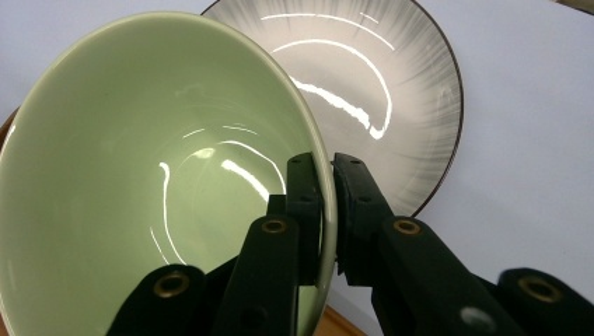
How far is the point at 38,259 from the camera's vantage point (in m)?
0.13

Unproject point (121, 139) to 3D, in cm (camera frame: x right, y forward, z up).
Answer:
(-9.4, 16.3, 1.5)

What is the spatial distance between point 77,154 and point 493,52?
24.6 centimetres

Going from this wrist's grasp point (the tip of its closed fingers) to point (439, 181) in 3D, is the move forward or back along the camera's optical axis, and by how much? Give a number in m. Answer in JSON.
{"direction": "forward", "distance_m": 0.041}

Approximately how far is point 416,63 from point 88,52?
6.64 inches

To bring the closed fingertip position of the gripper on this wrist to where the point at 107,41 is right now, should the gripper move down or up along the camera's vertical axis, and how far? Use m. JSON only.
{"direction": "up", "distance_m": 0.051}

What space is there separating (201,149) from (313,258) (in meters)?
0.13

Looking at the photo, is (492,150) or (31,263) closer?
(31,263)

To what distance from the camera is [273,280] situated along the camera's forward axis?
54 millimetres

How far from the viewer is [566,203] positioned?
6.68 inches

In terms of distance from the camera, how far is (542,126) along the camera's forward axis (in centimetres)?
17.9

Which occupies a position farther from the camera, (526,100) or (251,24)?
(251,24)

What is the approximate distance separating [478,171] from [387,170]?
0.178 ft

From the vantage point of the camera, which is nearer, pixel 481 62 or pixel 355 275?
pixel 355 275

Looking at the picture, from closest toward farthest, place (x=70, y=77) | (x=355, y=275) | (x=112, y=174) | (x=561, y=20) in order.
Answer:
(x=355, y=275) < (x=70, y=77) < (x=112, y=174) < (x=561, y=20)

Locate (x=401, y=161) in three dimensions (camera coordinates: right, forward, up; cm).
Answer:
(6.2, 17.9, 0.4)

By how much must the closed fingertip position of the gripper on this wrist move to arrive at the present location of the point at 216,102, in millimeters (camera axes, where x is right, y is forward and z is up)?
(-50, 45, 40)

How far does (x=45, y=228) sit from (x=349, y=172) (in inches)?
5.45

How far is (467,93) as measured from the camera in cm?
19.0

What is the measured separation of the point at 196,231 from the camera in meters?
0.19

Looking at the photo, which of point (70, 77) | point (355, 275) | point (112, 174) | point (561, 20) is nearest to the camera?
point (355, 275)

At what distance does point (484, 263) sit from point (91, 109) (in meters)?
0.22

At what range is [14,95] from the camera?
0.25 metres

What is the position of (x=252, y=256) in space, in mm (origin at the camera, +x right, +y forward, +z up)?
(-9, 61, -18)

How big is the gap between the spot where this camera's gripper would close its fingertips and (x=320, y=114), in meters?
0.10

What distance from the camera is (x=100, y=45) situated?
10.9 centimetres

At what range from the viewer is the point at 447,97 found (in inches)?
6.61
